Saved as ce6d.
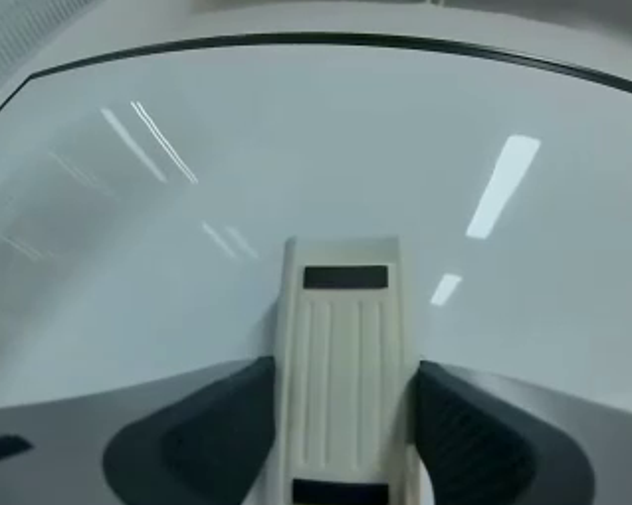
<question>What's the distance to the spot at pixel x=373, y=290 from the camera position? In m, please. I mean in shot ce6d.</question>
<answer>0.107 m.</answer>
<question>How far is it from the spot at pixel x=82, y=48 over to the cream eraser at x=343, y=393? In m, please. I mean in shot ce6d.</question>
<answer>1.333 m.</answer>
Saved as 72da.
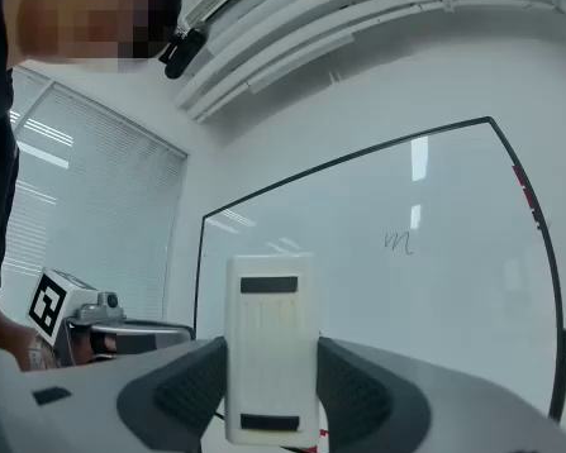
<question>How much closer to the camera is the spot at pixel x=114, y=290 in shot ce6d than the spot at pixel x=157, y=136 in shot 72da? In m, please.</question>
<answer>0.973 m.</answer>
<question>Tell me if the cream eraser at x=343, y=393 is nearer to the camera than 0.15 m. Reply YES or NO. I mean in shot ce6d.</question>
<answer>YES.</answer>
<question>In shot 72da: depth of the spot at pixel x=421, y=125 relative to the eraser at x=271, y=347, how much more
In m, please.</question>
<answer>0.702 m.</answer>
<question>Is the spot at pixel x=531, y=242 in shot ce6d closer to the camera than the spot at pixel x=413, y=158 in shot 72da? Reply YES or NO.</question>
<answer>YES.</answer>
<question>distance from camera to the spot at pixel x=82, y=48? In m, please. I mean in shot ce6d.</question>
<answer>0.784 m.</answer>
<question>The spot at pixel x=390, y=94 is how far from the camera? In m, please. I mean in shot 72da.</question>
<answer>0.940 m.</answer>
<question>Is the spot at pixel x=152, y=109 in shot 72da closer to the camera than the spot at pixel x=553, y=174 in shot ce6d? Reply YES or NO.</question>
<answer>NO.</answer>
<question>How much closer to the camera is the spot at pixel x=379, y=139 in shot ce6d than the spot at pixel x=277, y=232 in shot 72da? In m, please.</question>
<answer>0.465 m.</answer>
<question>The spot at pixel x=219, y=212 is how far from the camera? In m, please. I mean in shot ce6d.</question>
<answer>0.189 m.</answer>
